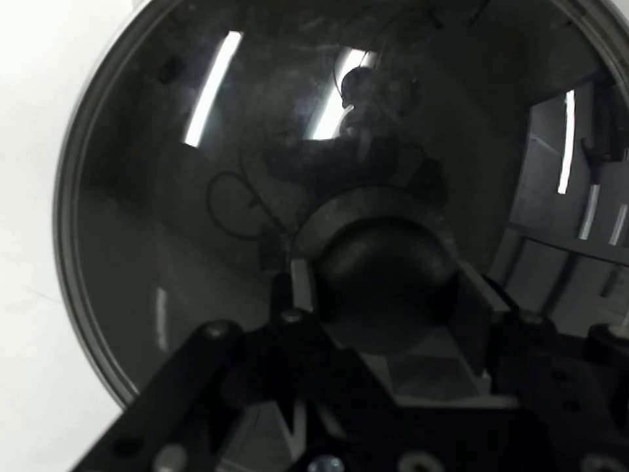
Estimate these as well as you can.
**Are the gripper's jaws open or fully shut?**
The jaws are open, with one on either side of a dark round object.

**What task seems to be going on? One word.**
Grasping

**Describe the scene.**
A black gripper reaches over a large, round, shiny dark lid with a rim, lying on a white surface. A dark round knob sits between the jaws. Ceiling lights and parts of the room are reflected in the glossy surface.

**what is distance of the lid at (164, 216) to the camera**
Approx. 0.207 m.

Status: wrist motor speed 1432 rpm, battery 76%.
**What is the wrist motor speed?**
1432 rpm

